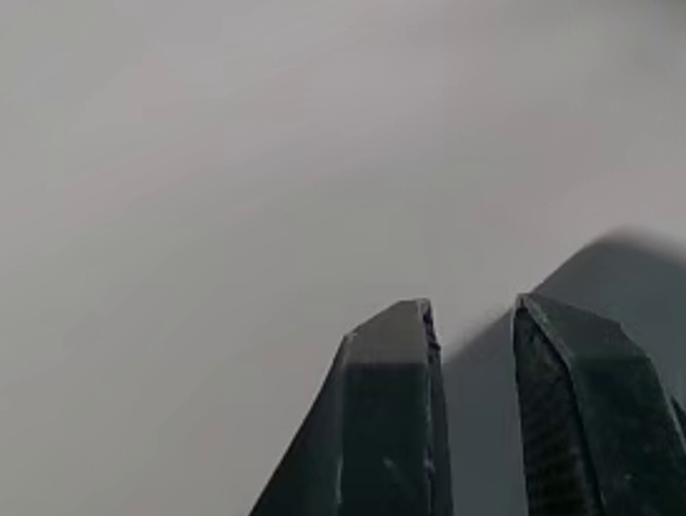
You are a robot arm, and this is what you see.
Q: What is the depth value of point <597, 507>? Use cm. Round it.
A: 7 cm
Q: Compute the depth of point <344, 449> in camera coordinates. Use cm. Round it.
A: 7 cm
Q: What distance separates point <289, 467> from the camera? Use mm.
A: 75 mm
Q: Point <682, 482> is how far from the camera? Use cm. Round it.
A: 7 cm
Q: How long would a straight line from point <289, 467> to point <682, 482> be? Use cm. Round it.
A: 3 cm
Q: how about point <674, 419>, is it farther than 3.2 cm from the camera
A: yes
